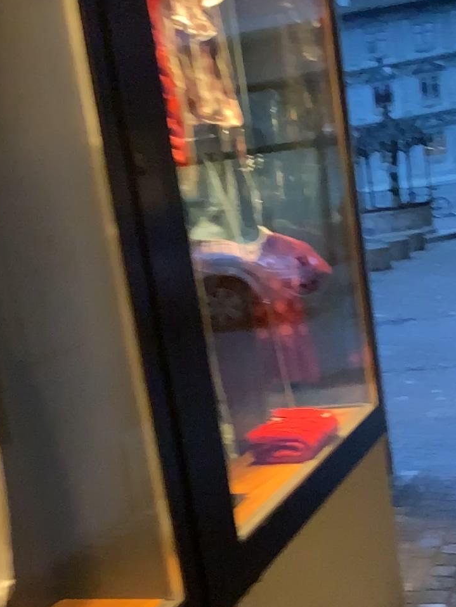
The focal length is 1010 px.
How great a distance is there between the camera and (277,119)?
4078mm

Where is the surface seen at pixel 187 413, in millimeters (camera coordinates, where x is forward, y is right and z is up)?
(1750, -72, -193)

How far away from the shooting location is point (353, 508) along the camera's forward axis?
247cm

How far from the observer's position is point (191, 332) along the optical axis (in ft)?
5.84

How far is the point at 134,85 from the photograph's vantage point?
68.6 inches

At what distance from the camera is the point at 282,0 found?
4.02m

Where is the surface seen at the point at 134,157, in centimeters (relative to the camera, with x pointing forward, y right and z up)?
(173, -16, 24)

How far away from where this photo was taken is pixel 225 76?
2585mm

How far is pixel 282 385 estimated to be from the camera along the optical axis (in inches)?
114

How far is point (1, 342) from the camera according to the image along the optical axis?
63.6 inches

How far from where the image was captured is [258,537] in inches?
76.6

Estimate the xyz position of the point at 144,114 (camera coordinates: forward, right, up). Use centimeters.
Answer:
(175, -14, 32)
